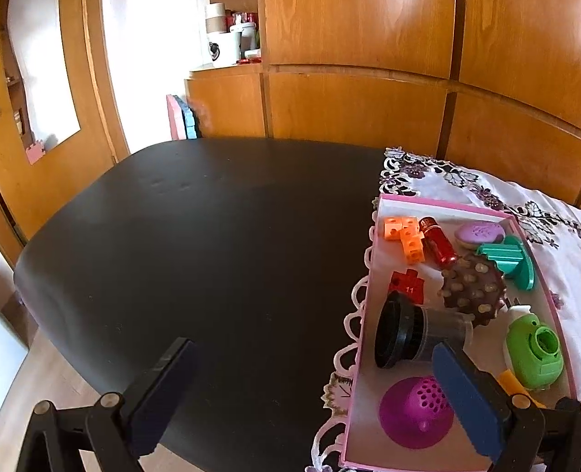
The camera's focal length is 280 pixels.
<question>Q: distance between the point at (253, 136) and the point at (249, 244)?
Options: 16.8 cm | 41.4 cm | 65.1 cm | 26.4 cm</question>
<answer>41.4 cm</answer>
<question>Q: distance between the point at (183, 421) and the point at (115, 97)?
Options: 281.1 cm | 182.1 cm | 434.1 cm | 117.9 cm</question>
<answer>182.1 cm</answer>
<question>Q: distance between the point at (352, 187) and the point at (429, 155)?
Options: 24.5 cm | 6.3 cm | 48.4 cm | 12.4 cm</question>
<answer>24.5 cm</answer>
